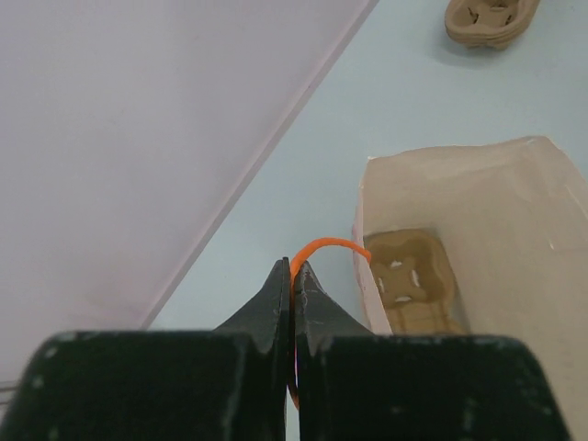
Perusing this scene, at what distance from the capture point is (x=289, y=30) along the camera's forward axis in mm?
597

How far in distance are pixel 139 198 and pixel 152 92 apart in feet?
0.569

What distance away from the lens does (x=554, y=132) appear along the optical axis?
0.451 meters

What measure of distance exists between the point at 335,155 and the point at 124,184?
0.341m

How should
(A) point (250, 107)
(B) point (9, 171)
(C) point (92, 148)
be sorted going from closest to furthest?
(B) point (9, 171) < (C) point (92, 148) < (A) point (250, 107)

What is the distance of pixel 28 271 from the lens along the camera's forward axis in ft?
1.746

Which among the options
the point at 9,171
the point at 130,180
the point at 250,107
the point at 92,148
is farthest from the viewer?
the point at 250,107

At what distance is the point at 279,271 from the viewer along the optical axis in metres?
0.125

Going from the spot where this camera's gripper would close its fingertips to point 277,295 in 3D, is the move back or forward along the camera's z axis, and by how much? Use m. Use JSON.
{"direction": "back", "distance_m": 0.049}

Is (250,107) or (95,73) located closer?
(95,73)

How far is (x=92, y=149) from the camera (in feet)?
1.635

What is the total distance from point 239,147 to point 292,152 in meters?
0.099

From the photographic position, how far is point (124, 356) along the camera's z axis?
0.033 m

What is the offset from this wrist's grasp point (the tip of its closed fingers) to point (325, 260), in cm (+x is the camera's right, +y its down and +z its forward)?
(4.6, 4.0, 40.9)

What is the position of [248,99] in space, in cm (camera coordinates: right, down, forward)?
(-8.4, -21.3, 61.8)

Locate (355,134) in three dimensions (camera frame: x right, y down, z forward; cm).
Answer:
(9.6, -14.7, 59.4)

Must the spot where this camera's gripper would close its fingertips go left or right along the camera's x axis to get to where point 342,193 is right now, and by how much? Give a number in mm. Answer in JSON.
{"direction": "right", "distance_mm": 74}

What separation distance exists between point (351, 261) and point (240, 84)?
33.9 cm

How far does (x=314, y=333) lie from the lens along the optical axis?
0.074 metres

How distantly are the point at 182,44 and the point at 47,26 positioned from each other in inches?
6.24

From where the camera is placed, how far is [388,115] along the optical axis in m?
0.573

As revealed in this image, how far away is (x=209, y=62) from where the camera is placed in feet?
1.764

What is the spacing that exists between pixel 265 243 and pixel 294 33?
0.360m

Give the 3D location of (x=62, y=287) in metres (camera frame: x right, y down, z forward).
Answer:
(-0.384, 0.104, 0.582)

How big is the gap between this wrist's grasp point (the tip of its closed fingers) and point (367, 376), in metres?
0.118

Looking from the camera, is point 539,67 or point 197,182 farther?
point 197,182

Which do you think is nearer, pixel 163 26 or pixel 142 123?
pixel 163 26
